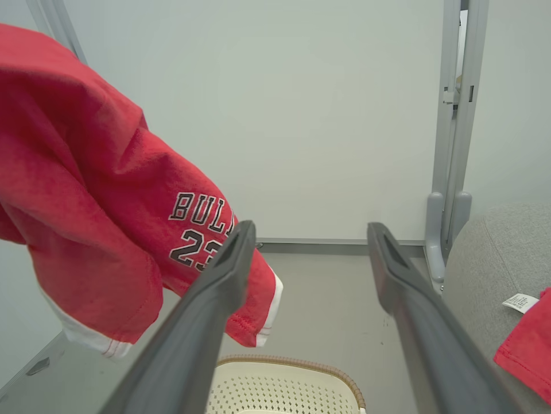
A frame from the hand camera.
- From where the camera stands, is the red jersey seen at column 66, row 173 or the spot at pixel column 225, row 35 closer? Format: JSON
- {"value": "red jersey seen at column 66, row 173"}
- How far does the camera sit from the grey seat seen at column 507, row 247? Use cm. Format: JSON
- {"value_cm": 36.4}
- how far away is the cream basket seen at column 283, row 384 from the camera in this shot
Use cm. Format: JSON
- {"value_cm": 50.1}
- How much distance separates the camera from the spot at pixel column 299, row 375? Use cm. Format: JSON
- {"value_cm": 48.1}
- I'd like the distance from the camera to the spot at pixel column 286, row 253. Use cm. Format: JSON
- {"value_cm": 99.8}
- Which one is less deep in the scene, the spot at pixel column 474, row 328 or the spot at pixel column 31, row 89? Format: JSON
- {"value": "spot at pixel column 31, row 89"}
